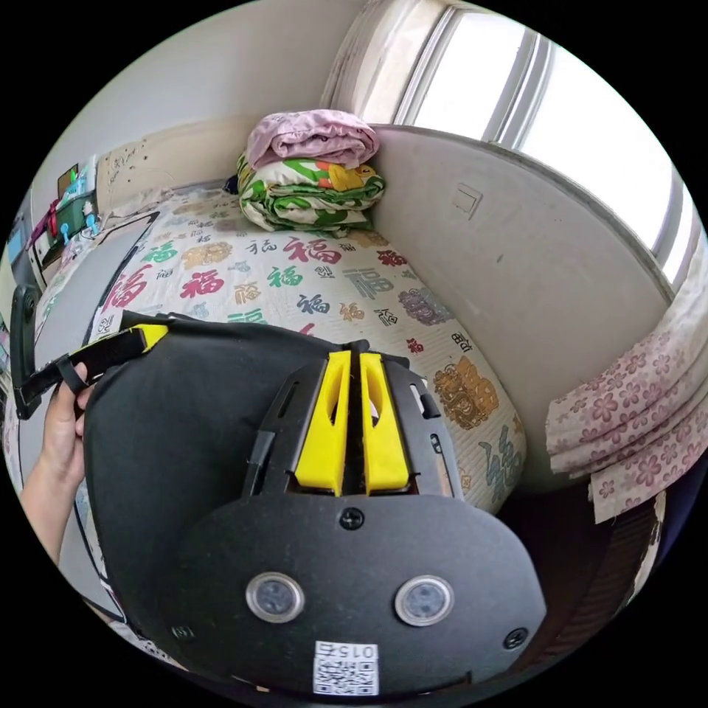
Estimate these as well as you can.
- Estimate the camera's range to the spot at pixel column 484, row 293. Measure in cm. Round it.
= 63
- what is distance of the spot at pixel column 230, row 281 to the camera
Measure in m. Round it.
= 0.59
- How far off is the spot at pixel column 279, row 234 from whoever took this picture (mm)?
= 857
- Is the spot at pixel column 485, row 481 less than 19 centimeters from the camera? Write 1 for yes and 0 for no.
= 0
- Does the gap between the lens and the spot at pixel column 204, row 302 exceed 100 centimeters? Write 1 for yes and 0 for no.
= 0
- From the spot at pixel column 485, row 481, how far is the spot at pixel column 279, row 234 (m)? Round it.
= 1.21
